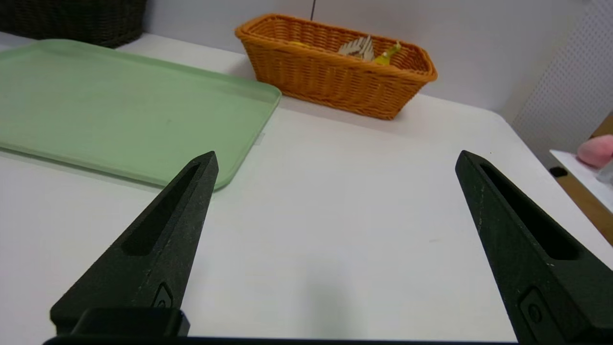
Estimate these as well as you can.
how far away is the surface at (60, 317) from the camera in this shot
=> Somewhere near 62 millimetres.
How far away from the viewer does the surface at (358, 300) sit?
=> About 219 millimetres from the camera.
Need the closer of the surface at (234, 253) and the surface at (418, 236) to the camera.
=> Closer: the surface at (234, 253)
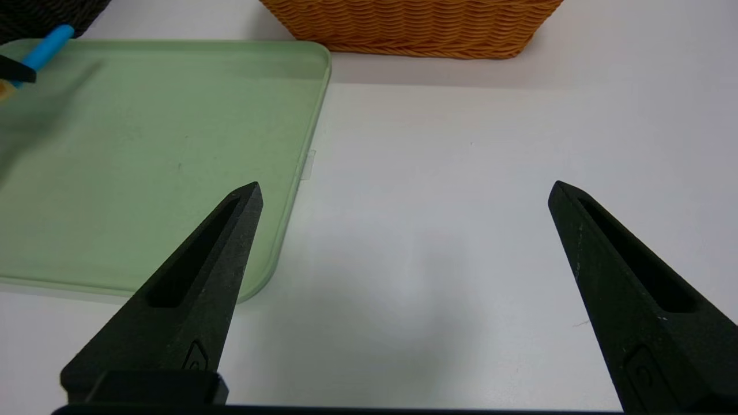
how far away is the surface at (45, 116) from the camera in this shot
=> Somewhere near 351 millimetres.
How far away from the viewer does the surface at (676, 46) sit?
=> About 351 millimetres from the camera.
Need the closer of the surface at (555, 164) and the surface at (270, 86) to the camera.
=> Closer: the surface at (555, 164)
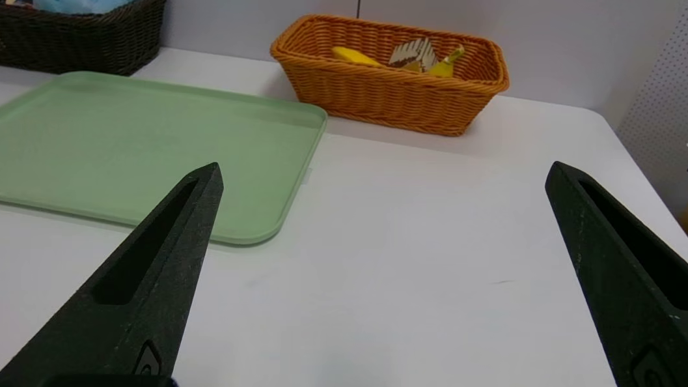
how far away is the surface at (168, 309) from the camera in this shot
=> Somewhere near 89 millimetres.
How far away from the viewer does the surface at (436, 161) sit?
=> About 507 millimetres from the camera.
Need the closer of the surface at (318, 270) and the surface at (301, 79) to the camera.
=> Closer: the surface at (318, 270)
